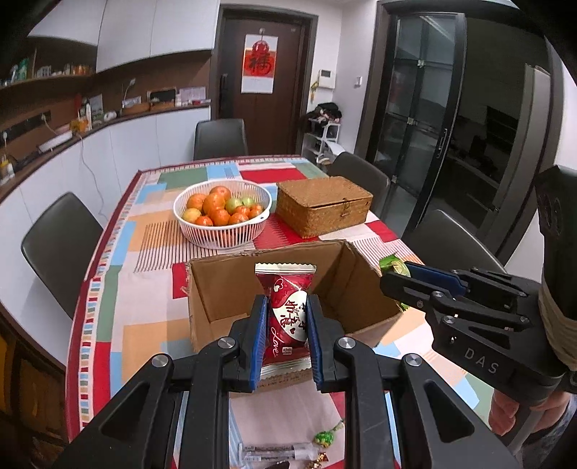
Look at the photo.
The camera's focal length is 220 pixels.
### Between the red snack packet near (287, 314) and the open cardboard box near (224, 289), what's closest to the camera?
The red snack packet.

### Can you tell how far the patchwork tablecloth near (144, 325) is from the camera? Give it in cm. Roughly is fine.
33 cm.

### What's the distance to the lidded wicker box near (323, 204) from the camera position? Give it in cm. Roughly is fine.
53 cm.

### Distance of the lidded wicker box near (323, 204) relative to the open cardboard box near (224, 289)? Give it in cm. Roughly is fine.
33 cm.

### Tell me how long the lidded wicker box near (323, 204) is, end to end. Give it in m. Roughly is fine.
0.29 m.

